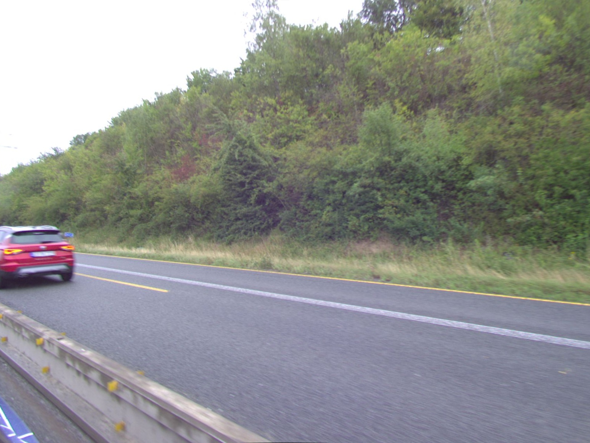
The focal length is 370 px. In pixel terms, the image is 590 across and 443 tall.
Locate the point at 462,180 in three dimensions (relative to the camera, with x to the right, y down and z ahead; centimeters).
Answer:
(568, -135, 1261)

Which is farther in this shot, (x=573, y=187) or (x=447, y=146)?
(x=447, y=146)

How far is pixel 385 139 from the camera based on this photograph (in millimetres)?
12694

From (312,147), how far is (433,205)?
6850mm

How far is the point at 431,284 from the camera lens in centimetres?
865

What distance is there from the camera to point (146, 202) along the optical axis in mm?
24480

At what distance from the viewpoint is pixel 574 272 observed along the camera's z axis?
789 cm

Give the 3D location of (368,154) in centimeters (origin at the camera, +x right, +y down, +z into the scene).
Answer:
(271, -240, 1360)

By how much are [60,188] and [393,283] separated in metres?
38.3

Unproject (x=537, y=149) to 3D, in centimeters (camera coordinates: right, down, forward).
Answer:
(684, -197, 1054)

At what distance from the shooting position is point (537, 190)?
34.1 ft

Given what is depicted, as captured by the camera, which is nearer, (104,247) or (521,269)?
(104,247)

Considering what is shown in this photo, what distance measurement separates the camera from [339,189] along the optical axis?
14.7 m

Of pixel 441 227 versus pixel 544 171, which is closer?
pixel 544 171

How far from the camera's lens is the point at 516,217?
36.5ft

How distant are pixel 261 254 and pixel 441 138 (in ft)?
26.2

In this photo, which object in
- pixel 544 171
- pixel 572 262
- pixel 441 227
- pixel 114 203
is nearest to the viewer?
pixel 572 262

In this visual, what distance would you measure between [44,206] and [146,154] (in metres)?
10.6

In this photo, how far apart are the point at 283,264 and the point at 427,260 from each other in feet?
14.9

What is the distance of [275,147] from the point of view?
2048 centimetres

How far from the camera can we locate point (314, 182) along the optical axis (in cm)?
1461

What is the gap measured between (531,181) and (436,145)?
9.71 ft

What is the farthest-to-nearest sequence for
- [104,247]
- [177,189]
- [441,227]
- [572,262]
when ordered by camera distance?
[177,189] > [441,227] > [572,262] > [104,247]
